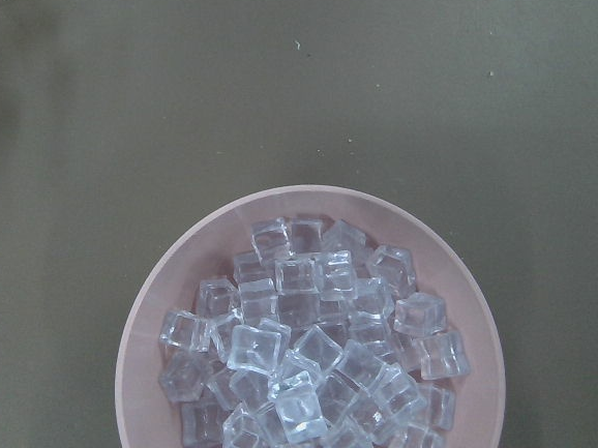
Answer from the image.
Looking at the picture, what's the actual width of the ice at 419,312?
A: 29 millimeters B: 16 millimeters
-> A: 29 millimeters
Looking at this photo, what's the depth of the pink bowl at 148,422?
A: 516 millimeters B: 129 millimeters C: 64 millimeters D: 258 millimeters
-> D: 258 millimeters
